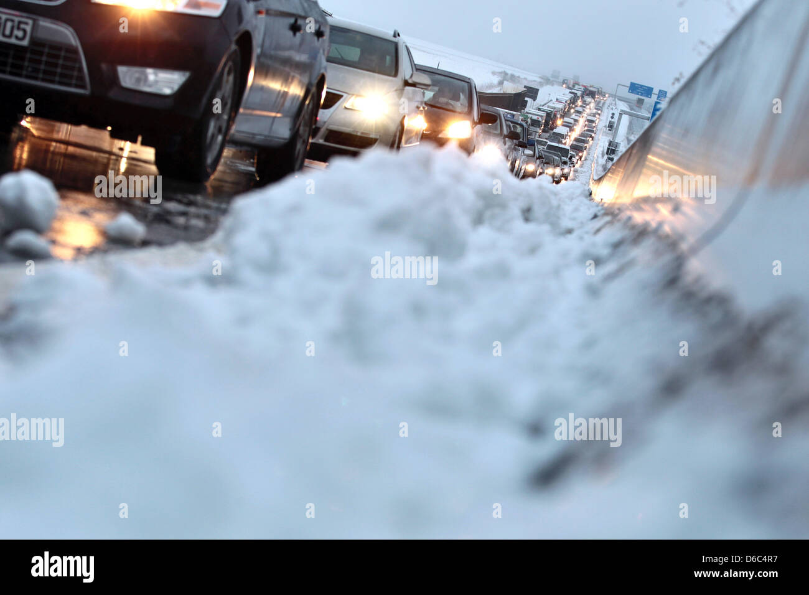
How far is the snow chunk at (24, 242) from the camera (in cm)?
380.7
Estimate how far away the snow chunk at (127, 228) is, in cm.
435.2
